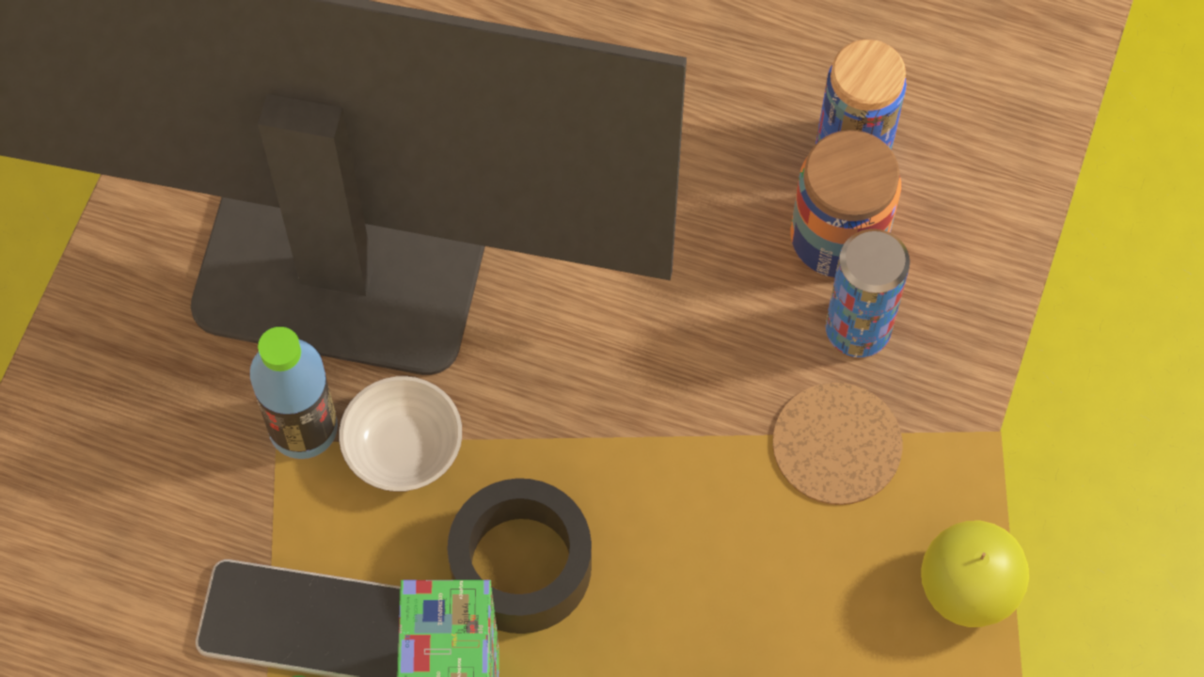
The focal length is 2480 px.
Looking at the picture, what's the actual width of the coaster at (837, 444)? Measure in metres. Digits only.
0.10
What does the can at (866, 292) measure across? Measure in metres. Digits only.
0.05
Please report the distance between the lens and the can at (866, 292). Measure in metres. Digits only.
1.86
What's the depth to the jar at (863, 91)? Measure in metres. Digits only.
1.92
